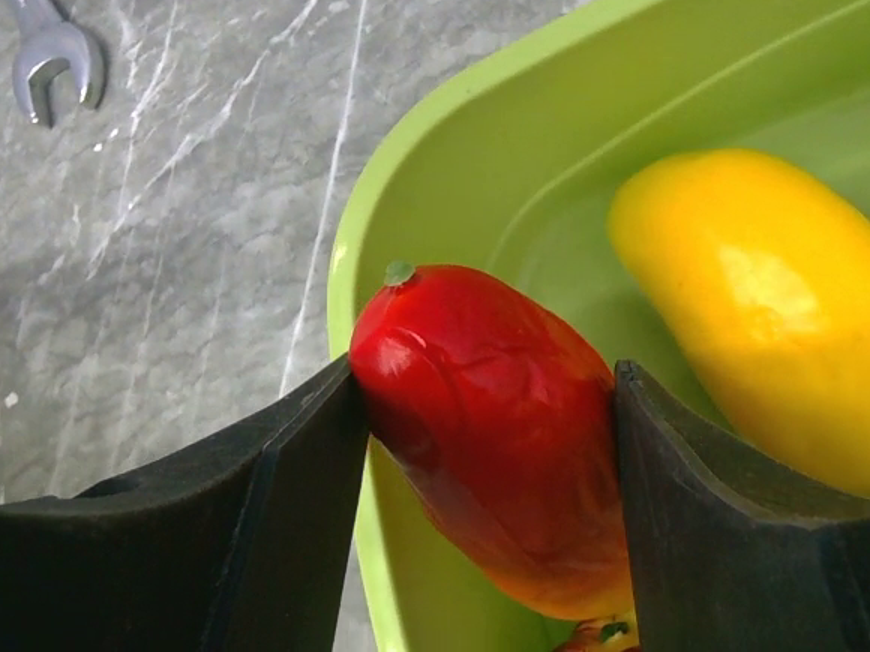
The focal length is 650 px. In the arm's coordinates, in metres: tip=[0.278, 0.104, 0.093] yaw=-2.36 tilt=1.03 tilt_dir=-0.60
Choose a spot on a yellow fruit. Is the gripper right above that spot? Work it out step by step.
Yellow fruit: at (845, 370)
Going straight down, the gripper lands at: (572, 373)
Gap right in the image: about 0.078 m
Gap up in the image: about 0.001 m
Image right, in the arm's axes = (cos(yaw), sin(yaw)) = (cos(-2.36), sin(-2.36)) = (-0.710, -0.704)
Image up, in the arm's axes = (-sin(yaw), cos(yaw)) = (0.704, -0.710)
Move = gap right * image right + gap up * image up = 0.078 * (-0.710, -0.704) + 0.001 * (0.704, -0.710) = (-0.055, -0.056) m
Goal = tip + move = (0.278, 0.104) + (-0.055, -0.056) = (0.223, 0.048) m
Length of the move = sqrt((-0.055)^2 + (-0.056)^2) = 0.078 m
Lined up (within 0.02 m)? 0.078 >= 0.02, so no
